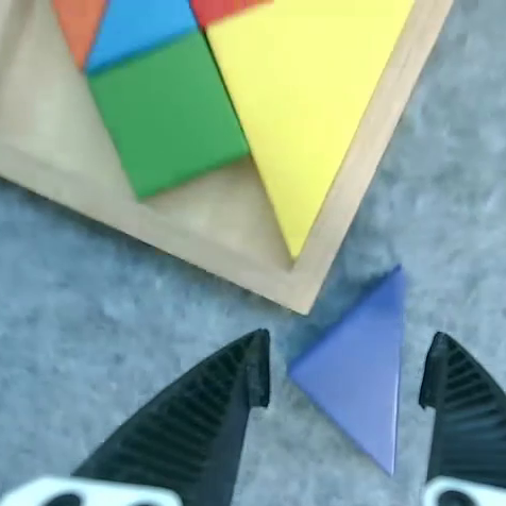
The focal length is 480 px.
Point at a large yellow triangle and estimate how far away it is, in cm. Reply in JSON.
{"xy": [302, 63], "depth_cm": 13.4}
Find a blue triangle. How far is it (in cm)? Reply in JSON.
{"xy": [349, 372], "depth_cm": 14.2}
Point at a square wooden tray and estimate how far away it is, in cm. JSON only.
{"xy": [26, 121], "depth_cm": 14.3}
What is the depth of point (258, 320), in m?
0.152
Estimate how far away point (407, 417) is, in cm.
15.5
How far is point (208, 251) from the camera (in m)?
0.142
